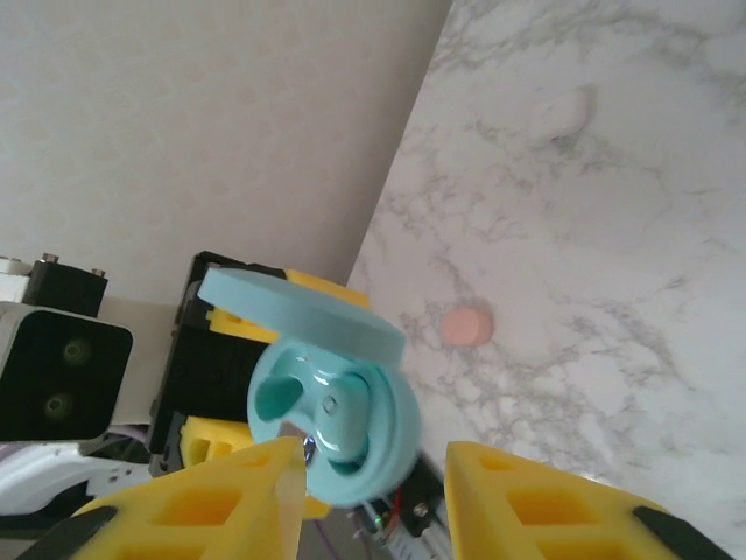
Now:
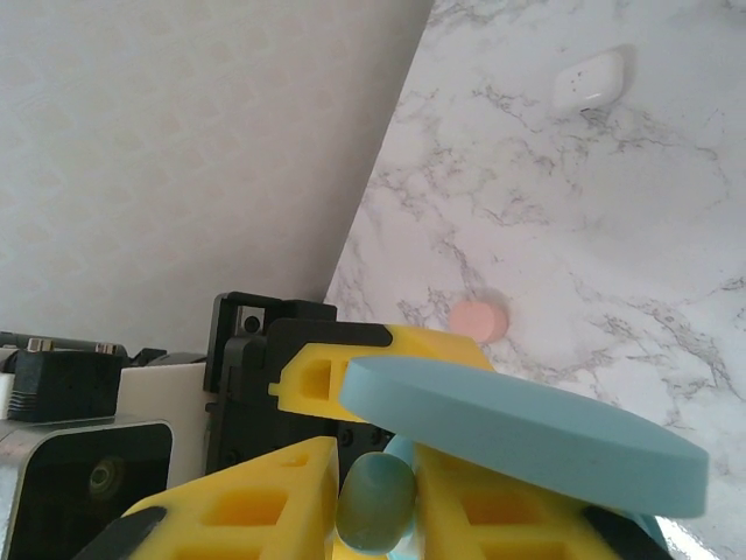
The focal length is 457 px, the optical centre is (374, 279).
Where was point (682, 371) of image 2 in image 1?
[635, 361]
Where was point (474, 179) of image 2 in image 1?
[466, 201]
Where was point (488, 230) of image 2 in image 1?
[477, 246]
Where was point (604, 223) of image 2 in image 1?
[572, 235]
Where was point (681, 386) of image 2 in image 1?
[634, 375]
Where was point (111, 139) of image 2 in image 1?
[150, 169]
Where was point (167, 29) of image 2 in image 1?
[202, 77]
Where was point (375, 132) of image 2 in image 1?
[384, 164]
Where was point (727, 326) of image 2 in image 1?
[671, 319]
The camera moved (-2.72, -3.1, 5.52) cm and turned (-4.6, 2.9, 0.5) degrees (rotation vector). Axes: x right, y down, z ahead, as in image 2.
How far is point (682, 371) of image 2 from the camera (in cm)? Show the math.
Match in image 1: (635, 361)
Lens distortion: small
Corrected for the turn = (635, 361) rotated by (4.6, -2.9, -0.5) degrees = (603, 320)
Parallax in x = 603 - 682 = -79 px
Pixels from centre = 603 - 374 = 229 px
Depth = (focal length * move right - pixels from centre * move ahead) / parallax = (457 * (-2.72) - 229 * 5.52) / (-79) = (-1243.04 - 1264.08) / (-79) = -2507.12 / (-79) = 31.7 cm
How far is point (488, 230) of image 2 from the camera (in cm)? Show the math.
Match in image 1: (477, 246)
Lens distortion: small
Corrected for the turn = (477, 246) rotated by (4.6, -2.9, -0.5) degrees = (453, 209)
Parallax in x = 453 - 488 = -35 px
Pixels from centre = 453 - 374 = 79 px
Depth = (focal length * move right - pixels from centre * move ahead) / parallax = (457 * (-2.72) - 79 * 5.52) / (-35) = (-1243.04 - 436.08) / (-35) = -1679.12 / (-35) = 48.0 cm
